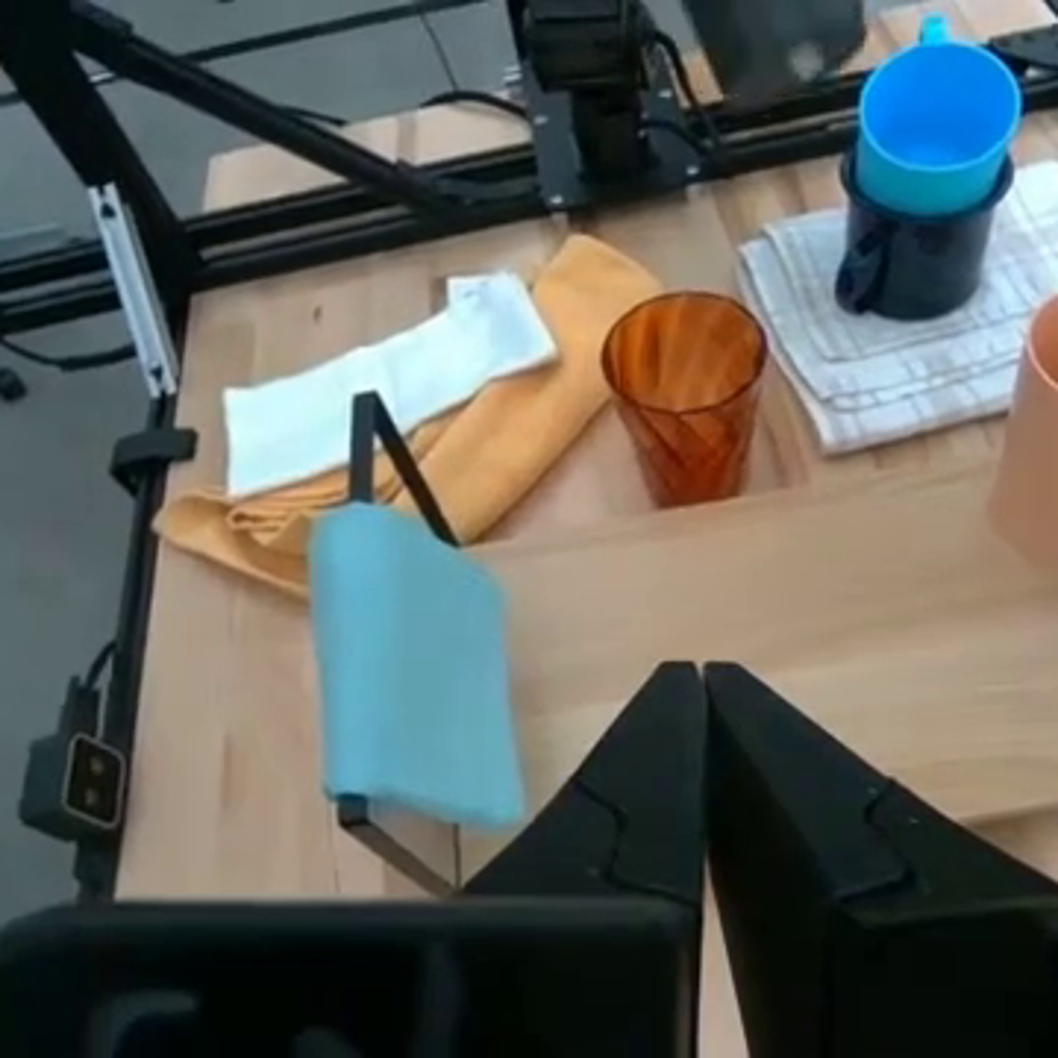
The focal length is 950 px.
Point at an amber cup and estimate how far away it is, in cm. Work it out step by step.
Pixel: (683, 351)
Opposite edges: (664, 295), (731, 496)
Size in the image = √((731 − 664)² + (496 − 295)²) = 212 px
True size ≈ 12.2 cm
Depth = focal length × true size / size in the image = 950 × 12.2 / 212 = 54.7 cm
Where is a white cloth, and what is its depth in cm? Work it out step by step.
Pixel: (483, 342)
Opposite edges: (231, 453), (532, 306)
Size in the image = √((532 − 231)² + (453 − 306)²) = 335 px
True size ≈ 23.0 cm
Depth = focal length × true size / size in the image = 950 × 23.0 / 335 = 65.2 cm
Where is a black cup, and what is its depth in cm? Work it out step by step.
Pixel: (912, 254)
Opposite edges: (846, 235), (987, 240)
Size in the image = √((987 − 846)² + (240 − 235)²) = 141 px
True size ≈ 8.6 cm
Depth = focal length × true size / size in the image = 950 × 8.6 / 141 = 57.9 cm
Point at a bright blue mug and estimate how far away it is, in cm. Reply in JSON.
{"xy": [938, 104], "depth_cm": 55.0}
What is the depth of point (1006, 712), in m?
0.460
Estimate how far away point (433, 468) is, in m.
0.597
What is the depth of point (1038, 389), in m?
0.406
